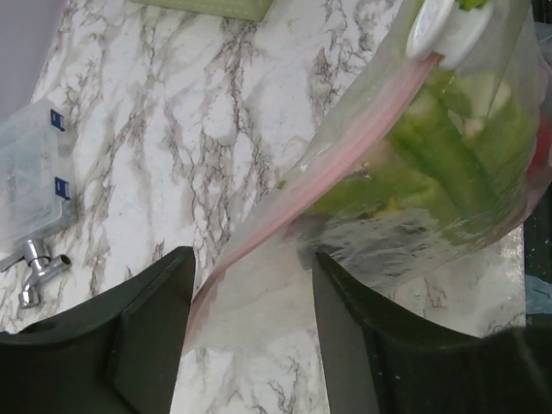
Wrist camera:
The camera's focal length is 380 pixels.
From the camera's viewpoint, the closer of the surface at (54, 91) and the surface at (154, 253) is the surface at (154, 253).
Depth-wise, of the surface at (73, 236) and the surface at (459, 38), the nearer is the surface at (459, 38).
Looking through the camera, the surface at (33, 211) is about 49 centimeters away.
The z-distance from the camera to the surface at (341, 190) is 13 centimeters.
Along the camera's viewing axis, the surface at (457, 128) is 12 centimeters out.
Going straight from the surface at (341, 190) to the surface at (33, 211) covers 50 centimeters.
